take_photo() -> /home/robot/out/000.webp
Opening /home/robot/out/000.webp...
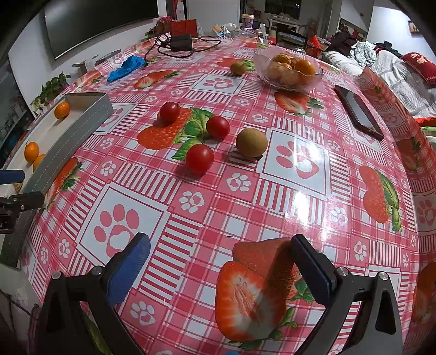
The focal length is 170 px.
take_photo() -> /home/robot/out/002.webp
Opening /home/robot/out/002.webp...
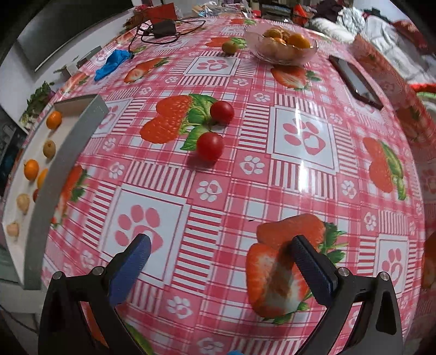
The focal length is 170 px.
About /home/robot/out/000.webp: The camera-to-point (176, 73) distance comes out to 25.1 cm.
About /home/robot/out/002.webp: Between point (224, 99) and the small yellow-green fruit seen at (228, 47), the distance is 13.3 cm.
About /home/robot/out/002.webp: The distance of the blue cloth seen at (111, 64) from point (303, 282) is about 48.8 cm.
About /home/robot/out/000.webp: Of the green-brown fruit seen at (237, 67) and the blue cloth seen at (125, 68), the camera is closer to the green-brown fruit.
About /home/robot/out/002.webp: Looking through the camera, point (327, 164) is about 13.2 cm away.
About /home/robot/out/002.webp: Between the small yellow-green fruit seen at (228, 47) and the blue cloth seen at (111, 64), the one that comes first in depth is the small yellow-green fruit.
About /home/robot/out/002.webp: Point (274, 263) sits 10.5 cm from the camera.
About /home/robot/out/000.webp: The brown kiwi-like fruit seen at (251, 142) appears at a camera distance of 13.1 cm.
